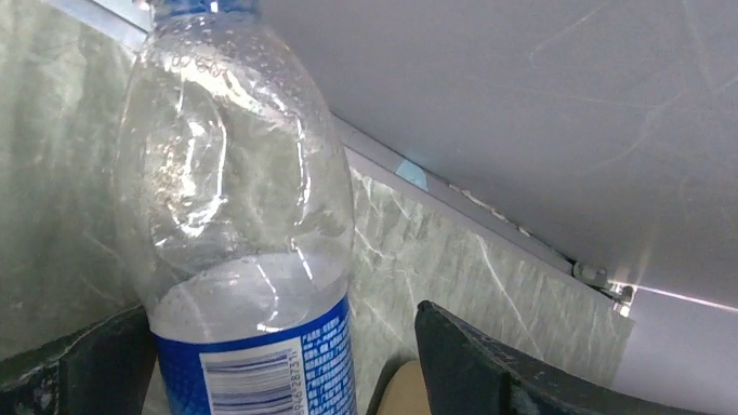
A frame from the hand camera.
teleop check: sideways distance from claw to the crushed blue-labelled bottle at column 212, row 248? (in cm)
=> left: 1.6 cm
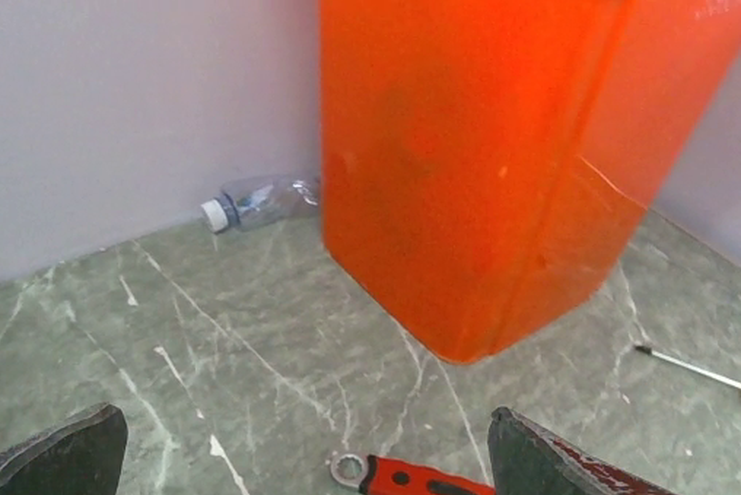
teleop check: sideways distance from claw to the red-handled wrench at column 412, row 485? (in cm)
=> right: 6.7 cm
